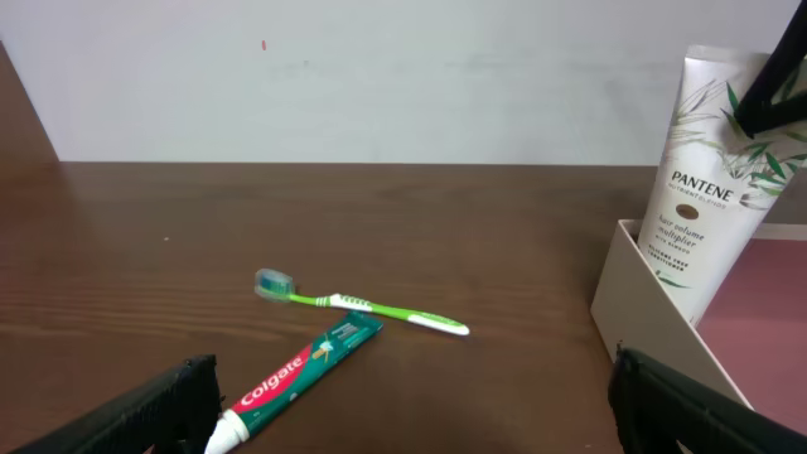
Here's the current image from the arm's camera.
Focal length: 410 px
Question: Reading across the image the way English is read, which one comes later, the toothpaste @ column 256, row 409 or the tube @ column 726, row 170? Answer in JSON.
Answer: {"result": "the tube"}

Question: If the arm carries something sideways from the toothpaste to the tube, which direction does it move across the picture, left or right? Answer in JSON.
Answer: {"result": "right"}

